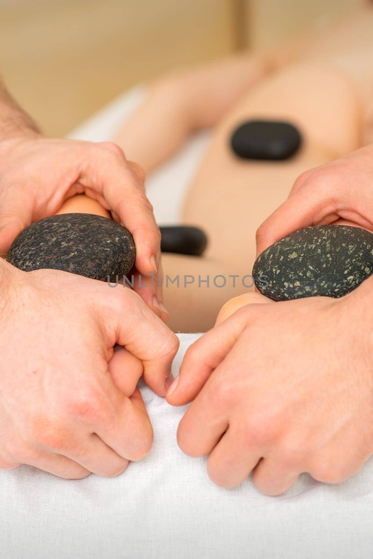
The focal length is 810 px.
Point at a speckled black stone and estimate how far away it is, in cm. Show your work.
Pixel: (75, 246)
Endpoints: (12, 245), (135, 249)
Size in the image = √((135 − 12)² + (249 − 245)²) = 123 px
Actual size ≈ 8.0 cm
Depth = focal length × actual size / size in the image = 810 × 8.0 / 123 = 52.7 cm
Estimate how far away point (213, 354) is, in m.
0.465
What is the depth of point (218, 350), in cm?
46.5
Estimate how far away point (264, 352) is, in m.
0.446
